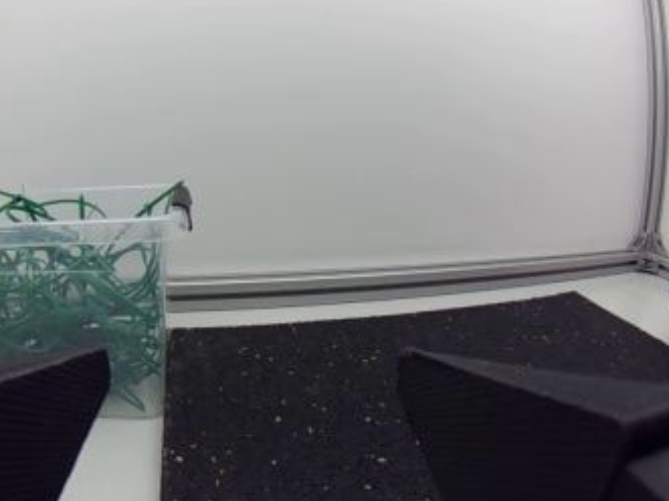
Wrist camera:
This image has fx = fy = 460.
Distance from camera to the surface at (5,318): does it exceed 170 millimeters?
Yes.
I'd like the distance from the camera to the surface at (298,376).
417 millimeters.
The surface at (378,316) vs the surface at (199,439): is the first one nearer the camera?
No.
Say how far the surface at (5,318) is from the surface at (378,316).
418 millimeters.
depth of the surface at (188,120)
559 millimeters.
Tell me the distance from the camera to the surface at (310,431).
337 millimeters.
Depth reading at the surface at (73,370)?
78 millimeters.
